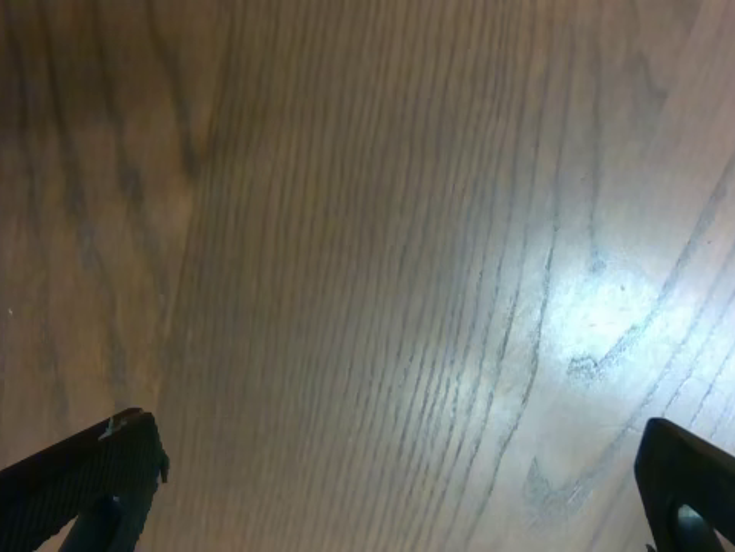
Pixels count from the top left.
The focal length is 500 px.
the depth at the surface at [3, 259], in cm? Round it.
The camera is 20 centimeters from the surface at [3, 259].
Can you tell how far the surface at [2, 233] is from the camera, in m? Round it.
I'd estimate 0.20 meters.
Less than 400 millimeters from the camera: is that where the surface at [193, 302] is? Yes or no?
Yes.
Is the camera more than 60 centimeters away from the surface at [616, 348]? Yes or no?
No.
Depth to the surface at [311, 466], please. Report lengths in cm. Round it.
Around 23 centimeters.
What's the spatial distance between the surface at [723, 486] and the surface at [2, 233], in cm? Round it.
~23 centimeters
